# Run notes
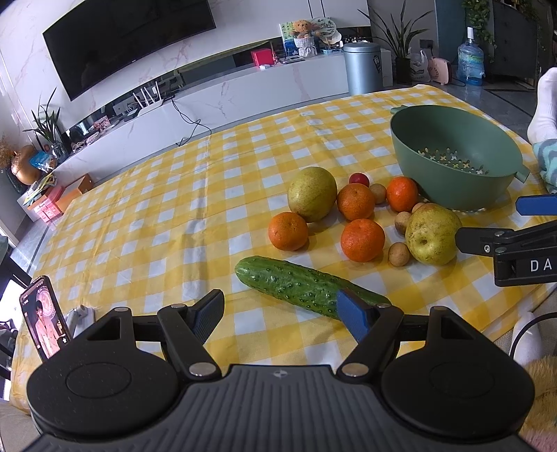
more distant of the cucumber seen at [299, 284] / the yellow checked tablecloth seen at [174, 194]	the yellow checked tablecloth
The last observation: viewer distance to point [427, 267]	24.6 centimeters
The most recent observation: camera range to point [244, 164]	45.9 centimeters
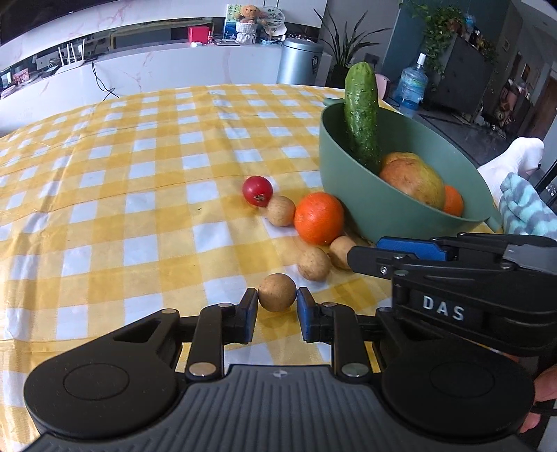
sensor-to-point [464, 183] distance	24.7 centimeters
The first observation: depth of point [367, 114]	51.0 centimeters
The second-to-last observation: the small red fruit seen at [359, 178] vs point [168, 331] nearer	point [168, 331]
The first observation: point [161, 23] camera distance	117.4 centimeters
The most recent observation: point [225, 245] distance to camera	21.0 centimeters
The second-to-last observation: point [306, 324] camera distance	23.8 centimeters
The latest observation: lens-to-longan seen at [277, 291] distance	14.9 centimeters
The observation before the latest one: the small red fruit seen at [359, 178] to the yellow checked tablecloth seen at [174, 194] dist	32.4 centimeters
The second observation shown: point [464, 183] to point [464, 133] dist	274.5 centimeters
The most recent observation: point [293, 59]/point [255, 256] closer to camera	point [255, 256]
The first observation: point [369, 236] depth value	24.8 centimeters
